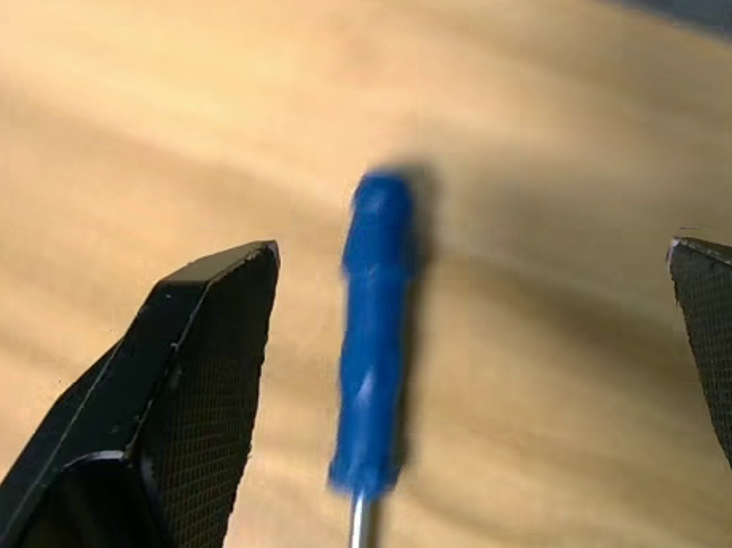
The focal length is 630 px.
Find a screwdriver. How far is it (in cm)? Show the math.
Position in the image: (373, 332)
Edge pixels: (339, 376), (401, 380)
Span in pixels = sqrt((401 - 339)**2 + (380 - 376)**2) = 62 px
Actual span ~ 1.8 cm
Distance from the camera = focal length * actual span / span in pixels = 630 * 1.8 / 62 = 18.3 cm
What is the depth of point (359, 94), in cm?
21.9
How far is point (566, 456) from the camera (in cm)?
18.1
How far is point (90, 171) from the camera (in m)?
0.210
